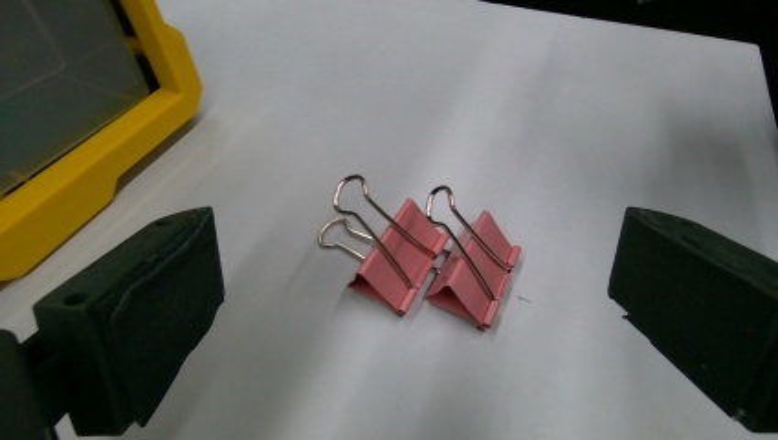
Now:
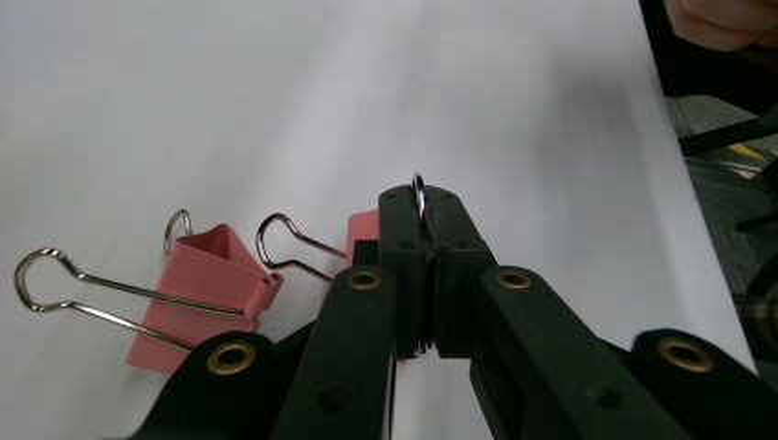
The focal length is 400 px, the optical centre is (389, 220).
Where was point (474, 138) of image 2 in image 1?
[588, 176]
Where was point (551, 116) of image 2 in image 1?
[662, 163]
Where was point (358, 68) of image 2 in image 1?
[488, 109]
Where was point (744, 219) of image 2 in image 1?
out of view
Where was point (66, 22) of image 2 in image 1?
[268, 60]
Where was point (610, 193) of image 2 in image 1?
hidden
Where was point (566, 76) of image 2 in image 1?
[679, 129]
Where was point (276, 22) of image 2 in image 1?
[421, 67]
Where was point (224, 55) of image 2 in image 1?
[381, 91]
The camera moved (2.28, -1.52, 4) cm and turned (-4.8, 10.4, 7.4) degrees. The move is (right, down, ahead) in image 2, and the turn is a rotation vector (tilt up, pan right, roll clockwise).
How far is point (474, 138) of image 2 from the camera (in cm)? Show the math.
Match in image 1: (588, 176)
Lens distortion: small
With the camera's turn undone = (588, 176) rotated by (4.8, -10.4, -7.4) degrees = (498, 126)
Parallax in x = 498 - 474 = 24 px
Pixels from centre = 498 - 389 = 109 px
Depth = (focal length * move right - pixels from centre * move ahead) / parallax = (400 * 2.28 - 109 * 4) / 24 = (912 - 436) / 24 = 476 / 24 = 19.8 cm
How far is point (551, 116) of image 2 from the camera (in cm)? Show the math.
Match in image 1: (662, 163)
Lens distortion: small
With the camera's turn undone = (662, 163) rotated by (4.8, -10.4, -7.4) degrees = (560, 108)
Parallax in x = 560 - 551 = 9 px, too small to triangulate
Depth ~ 20.5 cm
